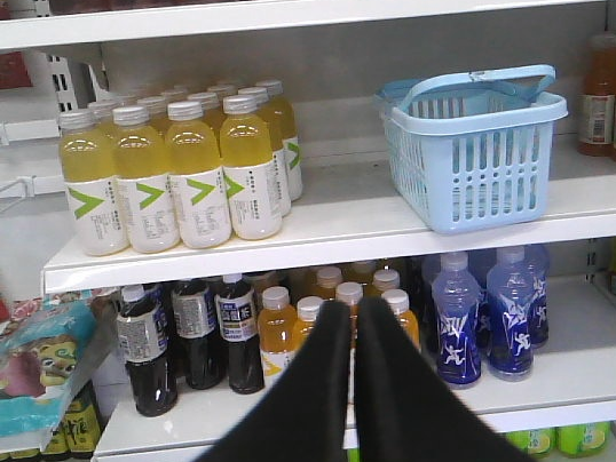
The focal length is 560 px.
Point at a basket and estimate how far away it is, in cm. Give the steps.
Location: (470, 135)
Edges: (468, 73), (487, 226)
Size in pixels = √((487 - 468)² + (226 - 73)²) = 154 px
Real size ≈ 19.2 cm
Distance from the camera = focal length × real size / size in pixels = 560 × 19.2 / 154 = 69.8 cm
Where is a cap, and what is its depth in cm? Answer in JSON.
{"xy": [181, 111], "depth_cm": 68.3}
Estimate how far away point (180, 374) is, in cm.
95.1
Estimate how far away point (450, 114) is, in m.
0.90
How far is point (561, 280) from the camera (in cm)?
115.9
